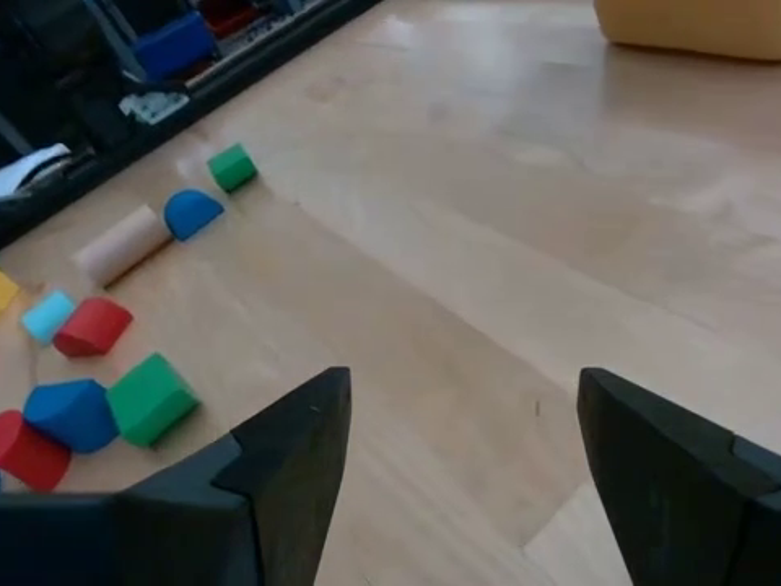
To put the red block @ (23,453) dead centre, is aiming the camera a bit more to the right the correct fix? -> No
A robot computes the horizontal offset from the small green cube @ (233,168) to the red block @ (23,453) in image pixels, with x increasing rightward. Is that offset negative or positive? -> Negative
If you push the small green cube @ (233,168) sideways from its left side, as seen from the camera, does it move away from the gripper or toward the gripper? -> Toward the gripper
